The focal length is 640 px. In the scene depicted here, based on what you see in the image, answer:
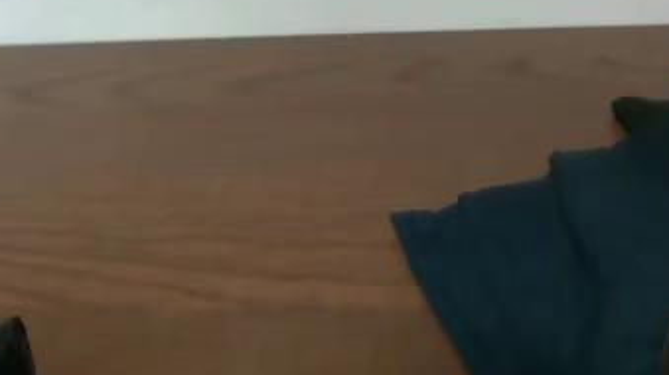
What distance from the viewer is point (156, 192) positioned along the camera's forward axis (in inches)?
16.82

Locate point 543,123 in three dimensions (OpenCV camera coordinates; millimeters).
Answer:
(152, -47, 460)

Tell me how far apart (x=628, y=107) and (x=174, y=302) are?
1.092ft

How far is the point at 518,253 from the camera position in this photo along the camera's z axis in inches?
13.66

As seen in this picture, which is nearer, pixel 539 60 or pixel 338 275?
pixel 338 275

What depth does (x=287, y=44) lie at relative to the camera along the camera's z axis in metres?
0.600

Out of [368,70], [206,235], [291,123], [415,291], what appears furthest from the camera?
[368,70]

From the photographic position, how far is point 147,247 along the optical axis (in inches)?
15.10

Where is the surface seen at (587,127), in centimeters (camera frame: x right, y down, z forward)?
(18.0, -4.3, 45.1)

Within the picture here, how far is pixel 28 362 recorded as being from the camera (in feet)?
0.325

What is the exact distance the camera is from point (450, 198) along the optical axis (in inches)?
15.70

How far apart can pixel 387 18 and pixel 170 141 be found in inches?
9.53

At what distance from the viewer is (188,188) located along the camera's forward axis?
16.88 inches

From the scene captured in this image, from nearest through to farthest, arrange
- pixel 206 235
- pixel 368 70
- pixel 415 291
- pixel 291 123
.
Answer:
1. pixel 415 291
2. pixel 206 235
3. pixel 291 123
4. pixel 368 70

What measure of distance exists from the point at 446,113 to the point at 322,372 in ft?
0.798

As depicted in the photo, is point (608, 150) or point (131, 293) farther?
point (608, 150)

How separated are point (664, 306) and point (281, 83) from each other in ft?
1.120

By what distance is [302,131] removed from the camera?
47.7 cm

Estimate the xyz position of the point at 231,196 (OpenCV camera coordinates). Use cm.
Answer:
(-6.6, 0.5, 41.7)

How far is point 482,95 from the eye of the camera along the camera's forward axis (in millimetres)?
498

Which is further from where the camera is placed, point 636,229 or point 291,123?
point 291,123

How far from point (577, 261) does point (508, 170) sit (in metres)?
0.095

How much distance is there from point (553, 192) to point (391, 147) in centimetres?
11.7
